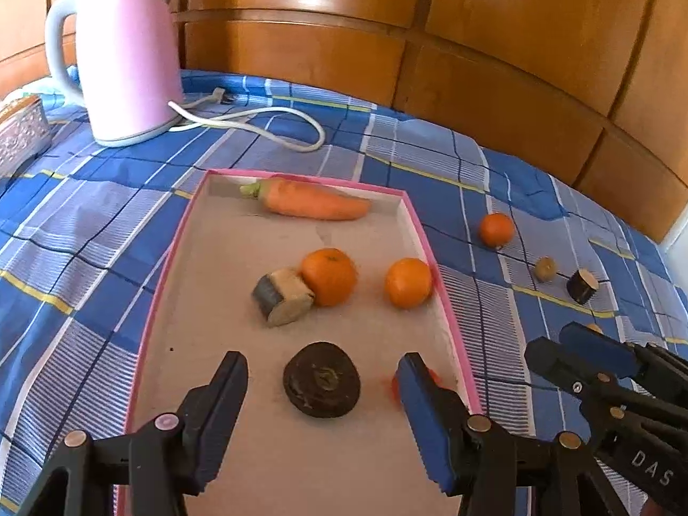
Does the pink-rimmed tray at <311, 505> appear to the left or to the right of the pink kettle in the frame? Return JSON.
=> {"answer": "right"}
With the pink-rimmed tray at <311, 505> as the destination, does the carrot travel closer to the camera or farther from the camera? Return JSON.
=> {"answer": "closer"}
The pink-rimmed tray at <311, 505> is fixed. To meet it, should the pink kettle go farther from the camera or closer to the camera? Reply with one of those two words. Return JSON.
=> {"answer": "closer"}
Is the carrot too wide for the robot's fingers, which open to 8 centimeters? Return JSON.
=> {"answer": false}
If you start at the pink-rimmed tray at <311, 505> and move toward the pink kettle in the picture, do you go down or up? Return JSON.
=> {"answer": "up"}
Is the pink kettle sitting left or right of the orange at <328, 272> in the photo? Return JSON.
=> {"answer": "left"}
